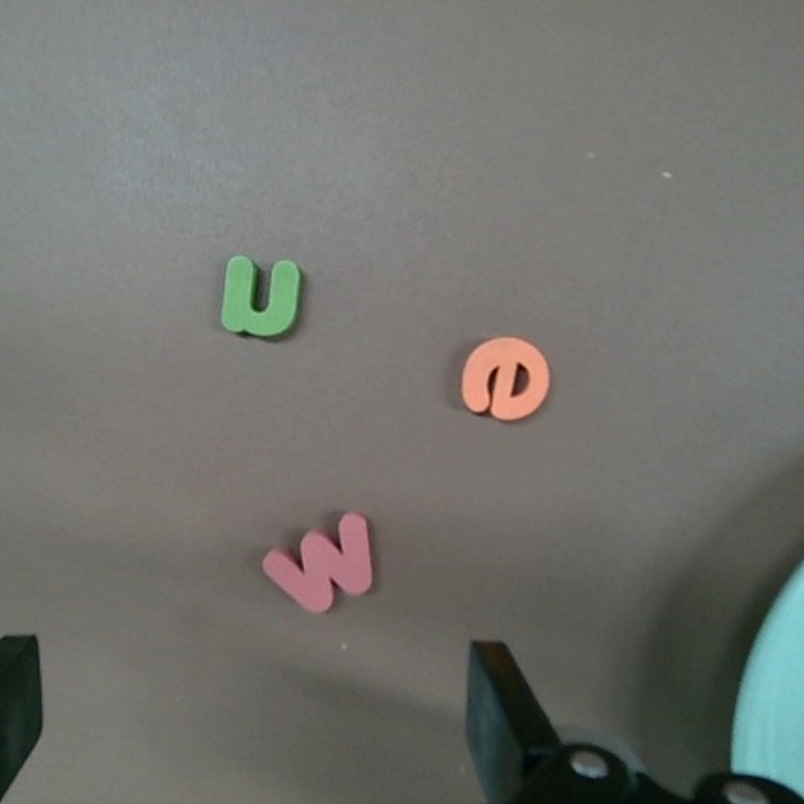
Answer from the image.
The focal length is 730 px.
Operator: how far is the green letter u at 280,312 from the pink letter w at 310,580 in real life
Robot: Approximately 8.7 cm.
